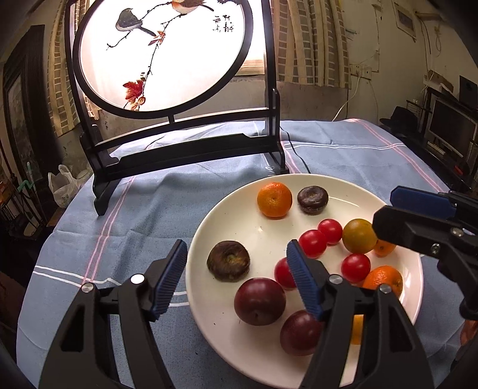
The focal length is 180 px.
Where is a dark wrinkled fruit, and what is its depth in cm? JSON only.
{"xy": [228, 259], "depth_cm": 16.3}
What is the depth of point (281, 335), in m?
0.103
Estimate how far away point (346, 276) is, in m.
0.142
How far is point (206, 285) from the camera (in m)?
0.152
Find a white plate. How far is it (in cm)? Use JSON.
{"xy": [251, 349], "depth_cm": 10.8}
